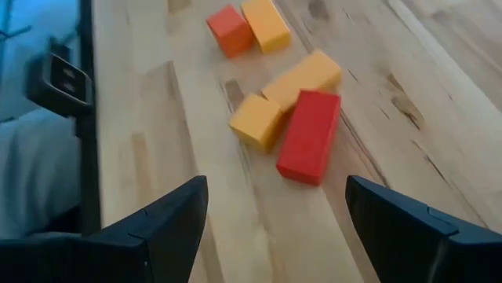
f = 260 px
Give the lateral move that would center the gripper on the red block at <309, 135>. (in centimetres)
2.5 centimetres right
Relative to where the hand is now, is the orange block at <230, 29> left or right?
left
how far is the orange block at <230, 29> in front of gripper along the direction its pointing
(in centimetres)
14.9 centimetres
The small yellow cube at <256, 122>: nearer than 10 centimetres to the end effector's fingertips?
yes
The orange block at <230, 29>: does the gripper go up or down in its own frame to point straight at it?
up
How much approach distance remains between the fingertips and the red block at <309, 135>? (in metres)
0.065 metres
